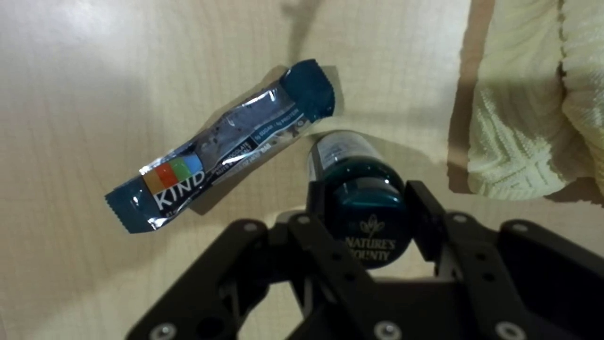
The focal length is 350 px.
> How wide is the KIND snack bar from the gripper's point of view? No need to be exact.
36 mm
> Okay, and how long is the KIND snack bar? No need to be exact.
154 mm
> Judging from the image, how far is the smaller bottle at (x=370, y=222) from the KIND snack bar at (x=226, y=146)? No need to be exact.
115 mm
